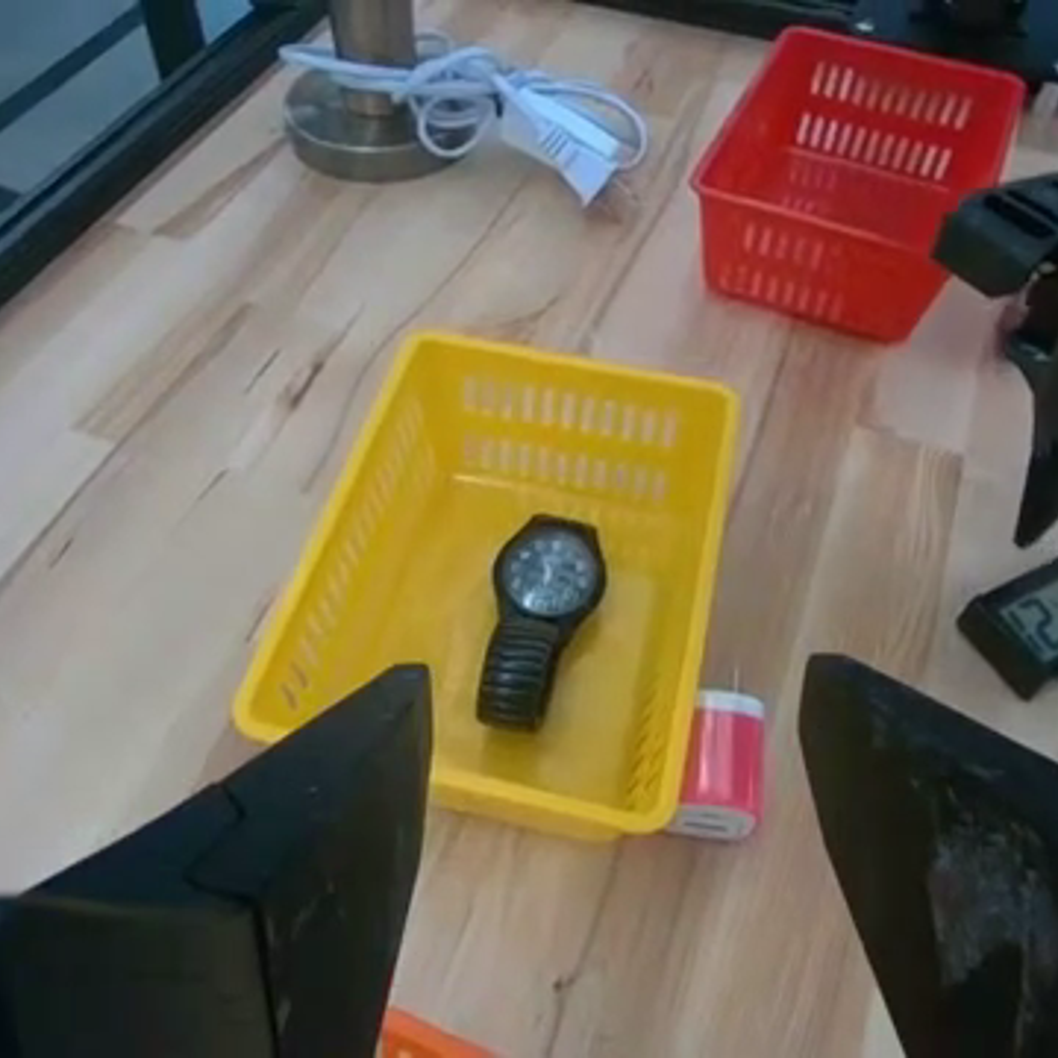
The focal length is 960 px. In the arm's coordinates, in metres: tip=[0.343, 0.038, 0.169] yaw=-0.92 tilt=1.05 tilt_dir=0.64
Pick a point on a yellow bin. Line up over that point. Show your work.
Yellow bin: at (365, 574)
Going straight down, the gripper lands at: (574, 1052)
Offset right in the image ~ -0.064 m
Offset up in the image ~ 0.127 m
Image right, in the arm's axes = (cos(yaw), sin(yaw)) = (cos(-0.92), sin(-0.92)) = (0.606, -0.796)
Image up, in the arm's axes = (-sin(yaw), cos(yaw)) = (0.796, 0.606)
Move = offset right * image right + offset up * image up = -0.064 * (0.606, -0.796) + 0.127 * (0.796, 0.606) = (0.062, 0.128) m
Goal = tip + move = (0.343, 0.038) + (0.062, 0.128) = (0.405, 0.166) m
Length of the move = sqrt(0.062**2 + 0.128**2) = 0.142 m
Lined up to begin with (within 0.02 m)? 0.142 >= 0.02, so no
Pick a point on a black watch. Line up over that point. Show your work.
Black watch: at (542, 621)
Going straight down, the gripper lands at: (574, 1052)
Offset right in the image ~ -0.009 m
Offset up in the image ~ 0.116 m
Image right, in the arm's axes = (cos(yaw), sin(yaw)) = (cos(-0.92), sin(-0.92)) = (0.606, -0.796)
Image up, in the arm's axes = (-sin(yaw), cos(yaw)) = (0.796, 0.606)
Move = offset right * image right + offset up * image up = -0.009 * (0.606, -0.796) + 0.116 * (0.796, 0.606) = (0.087, 0.077) m
Goal = tip + move = (0.343, 0.038) + (0.087, 0.077) = (0.430, 0.115) m
Length of the move = sqrt(0.087**2 + 0.077**2) = 0.116 m
Lined up to begin with (within 0.02 m)? 0.116 >= 0.02, so no
